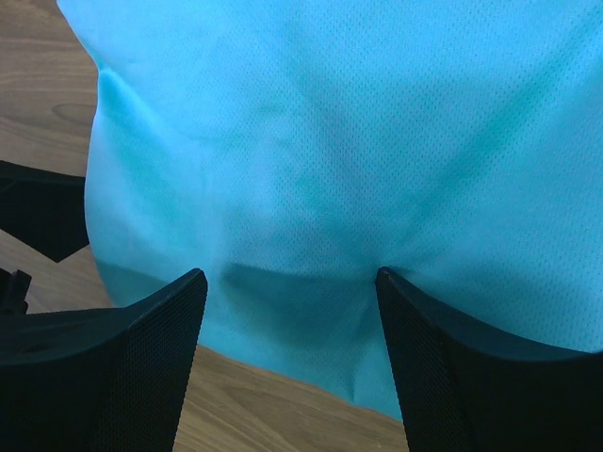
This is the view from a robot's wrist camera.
Input: Approach-axis distance from fingertips to the turquoise cloth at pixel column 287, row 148, please.
(a) 2 centimetres
(b) 3 centimetres
(c) 1 centimetre
Output: b
